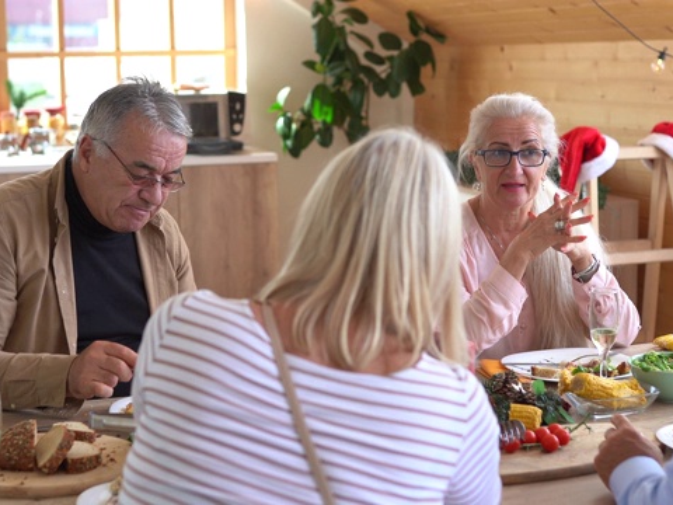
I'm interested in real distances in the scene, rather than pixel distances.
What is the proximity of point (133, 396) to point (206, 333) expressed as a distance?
22 cm

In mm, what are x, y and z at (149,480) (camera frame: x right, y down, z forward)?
(-227, 276, 1498)

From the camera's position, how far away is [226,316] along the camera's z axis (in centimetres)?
146

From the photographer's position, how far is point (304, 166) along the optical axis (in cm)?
664

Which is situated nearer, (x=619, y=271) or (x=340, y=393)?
(x=340, y=393)

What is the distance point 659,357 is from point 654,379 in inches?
5.1

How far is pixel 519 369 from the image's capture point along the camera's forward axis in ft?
8.27

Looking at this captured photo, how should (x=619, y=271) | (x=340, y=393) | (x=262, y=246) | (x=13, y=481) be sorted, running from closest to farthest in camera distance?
1. (x=340, y=393)
2. (x=13, y=481)
3. (x=619, y=271)
4. (x=262, y=246)

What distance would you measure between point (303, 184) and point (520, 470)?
4823 millimetres

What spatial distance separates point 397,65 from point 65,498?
4485mm

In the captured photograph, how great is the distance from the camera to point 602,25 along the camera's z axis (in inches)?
199

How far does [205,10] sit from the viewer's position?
21.1 ft

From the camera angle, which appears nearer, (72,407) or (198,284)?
(72,407)

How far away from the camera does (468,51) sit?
6.31 m

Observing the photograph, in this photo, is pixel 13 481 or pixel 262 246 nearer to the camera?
pixel 13 481

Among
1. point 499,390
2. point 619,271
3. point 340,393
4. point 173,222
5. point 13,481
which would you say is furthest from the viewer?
point 619,271

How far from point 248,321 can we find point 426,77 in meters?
5.46

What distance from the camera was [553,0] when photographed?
506 cm

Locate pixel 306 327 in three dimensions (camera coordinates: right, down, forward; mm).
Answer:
(-35, 87, 1437)

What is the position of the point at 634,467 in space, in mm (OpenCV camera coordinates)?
(417, 301, 1736)

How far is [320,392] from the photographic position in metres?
1.43

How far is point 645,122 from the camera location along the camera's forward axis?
5052 mm

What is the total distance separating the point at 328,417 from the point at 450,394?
0.52ft
